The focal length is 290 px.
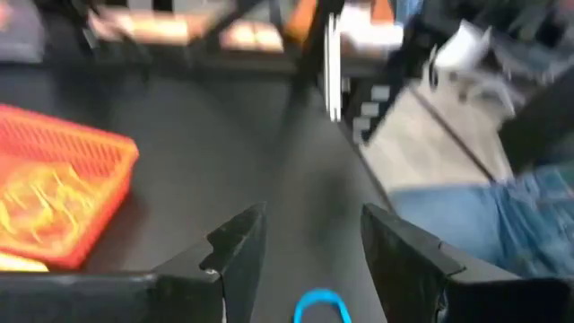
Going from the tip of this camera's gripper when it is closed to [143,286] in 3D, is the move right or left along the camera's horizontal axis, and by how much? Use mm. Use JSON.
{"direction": "left", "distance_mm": 28}

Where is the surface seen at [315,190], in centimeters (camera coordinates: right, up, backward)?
(3.2, -3.3, -36.5)

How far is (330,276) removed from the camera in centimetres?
29.6

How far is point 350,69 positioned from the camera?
23.30 inches

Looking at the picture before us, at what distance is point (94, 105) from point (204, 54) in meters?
0.164

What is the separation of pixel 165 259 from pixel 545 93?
86.60 inches

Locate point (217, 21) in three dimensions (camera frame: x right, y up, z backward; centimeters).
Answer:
(-10.7, 21.1, -42.6)

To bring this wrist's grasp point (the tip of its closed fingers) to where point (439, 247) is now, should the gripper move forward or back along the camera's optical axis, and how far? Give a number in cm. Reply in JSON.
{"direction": "back", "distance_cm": 3.9}

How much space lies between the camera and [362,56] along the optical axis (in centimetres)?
65.0

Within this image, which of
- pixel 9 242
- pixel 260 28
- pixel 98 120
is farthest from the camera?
pixel 260 28

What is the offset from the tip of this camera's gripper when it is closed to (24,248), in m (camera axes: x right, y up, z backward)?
(-0.191, -0.038, -0.086)

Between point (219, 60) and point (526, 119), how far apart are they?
195.3 centimetres

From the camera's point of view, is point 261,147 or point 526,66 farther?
point 526,66

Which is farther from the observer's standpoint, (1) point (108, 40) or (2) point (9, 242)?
(1) point (108, 40)

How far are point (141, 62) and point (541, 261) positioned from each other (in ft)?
2.377

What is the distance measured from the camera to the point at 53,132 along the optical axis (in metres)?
0.270

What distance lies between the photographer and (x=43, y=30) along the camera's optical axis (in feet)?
1.213

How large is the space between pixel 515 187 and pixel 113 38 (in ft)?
2.563

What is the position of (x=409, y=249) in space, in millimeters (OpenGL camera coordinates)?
(30, -21, -72)

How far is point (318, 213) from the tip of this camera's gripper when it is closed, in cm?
23.8

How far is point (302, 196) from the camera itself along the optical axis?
0.354 m

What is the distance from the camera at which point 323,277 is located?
293mm

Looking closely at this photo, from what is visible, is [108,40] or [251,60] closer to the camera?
[108,40]

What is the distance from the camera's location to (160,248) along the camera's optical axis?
27.2 centimetres

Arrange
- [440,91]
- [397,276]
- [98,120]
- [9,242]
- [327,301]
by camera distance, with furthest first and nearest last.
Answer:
1. [440,91]
2. [98,120]
3. [327,301]
4. [9,242]
5. [397,276]

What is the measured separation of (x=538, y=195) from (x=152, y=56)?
72.5 cm

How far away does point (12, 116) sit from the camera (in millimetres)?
263
